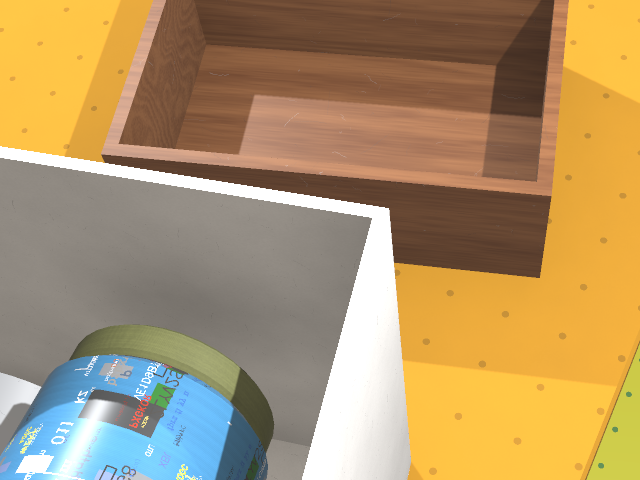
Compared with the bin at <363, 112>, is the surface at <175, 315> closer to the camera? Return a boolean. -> True
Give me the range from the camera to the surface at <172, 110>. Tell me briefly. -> Looks like 61.1 cm.
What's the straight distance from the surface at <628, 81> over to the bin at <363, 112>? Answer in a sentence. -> It's about 15.0 cm.
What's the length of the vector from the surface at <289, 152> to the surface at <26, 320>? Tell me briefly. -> Around 19.6 cm.
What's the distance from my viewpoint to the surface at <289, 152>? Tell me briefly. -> Close to 61.3 cm.
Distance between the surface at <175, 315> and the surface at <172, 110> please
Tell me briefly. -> Just about 21.0 cm.
